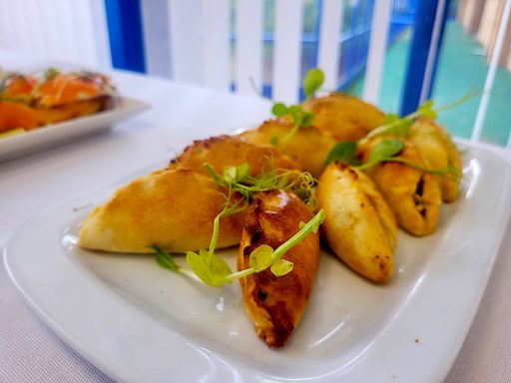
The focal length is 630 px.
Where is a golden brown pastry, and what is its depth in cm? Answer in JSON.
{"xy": [161, 214], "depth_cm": 28.1}
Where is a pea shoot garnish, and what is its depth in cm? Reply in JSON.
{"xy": [235, 204], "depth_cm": 28.6}
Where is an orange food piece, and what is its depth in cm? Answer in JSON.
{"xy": [69, 89], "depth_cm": 44.1}
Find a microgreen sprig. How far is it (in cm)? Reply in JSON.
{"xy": [256, 259], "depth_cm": 23.5}
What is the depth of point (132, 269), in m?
0.273
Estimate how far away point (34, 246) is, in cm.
27.2
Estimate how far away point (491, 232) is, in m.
0.288
